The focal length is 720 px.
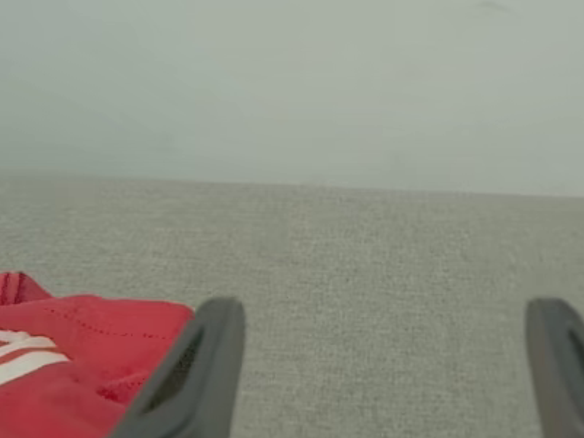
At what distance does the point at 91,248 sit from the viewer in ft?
1.197

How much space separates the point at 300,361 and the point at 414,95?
0.369 meters

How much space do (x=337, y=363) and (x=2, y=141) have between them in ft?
1.589

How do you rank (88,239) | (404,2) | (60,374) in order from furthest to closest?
(404,2), (88,239), (60,374)

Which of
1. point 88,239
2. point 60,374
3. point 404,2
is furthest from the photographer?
point 404,2

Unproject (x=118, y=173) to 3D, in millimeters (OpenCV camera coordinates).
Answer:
(-154, -40, 667)

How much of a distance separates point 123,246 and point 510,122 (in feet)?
1.213

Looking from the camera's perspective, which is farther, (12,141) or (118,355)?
(12,141)

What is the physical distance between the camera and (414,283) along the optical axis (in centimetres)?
33.3

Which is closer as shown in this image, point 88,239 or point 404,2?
point 88,239

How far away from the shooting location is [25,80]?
0.633 meters

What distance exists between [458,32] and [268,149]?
18.9 centimetres

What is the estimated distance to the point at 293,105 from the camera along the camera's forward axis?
2.023ft

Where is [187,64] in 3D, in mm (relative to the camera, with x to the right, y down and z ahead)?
(-84, -127, 610)

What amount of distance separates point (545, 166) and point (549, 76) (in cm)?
8.2

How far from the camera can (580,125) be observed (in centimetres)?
59.3

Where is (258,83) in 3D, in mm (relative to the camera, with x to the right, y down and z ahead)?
(-26, -113, 610)

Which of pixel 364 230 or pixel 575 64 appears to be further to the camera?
pixel 575 64

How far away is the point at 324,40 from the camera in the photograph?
58.7cm

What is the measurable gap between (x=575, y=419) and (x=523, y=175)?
1.877 ft

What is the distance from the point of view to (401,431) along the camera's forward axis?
0.249 metres

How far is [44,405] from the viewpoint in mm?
218

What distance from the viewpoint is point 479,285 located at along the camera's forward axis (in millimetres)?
331
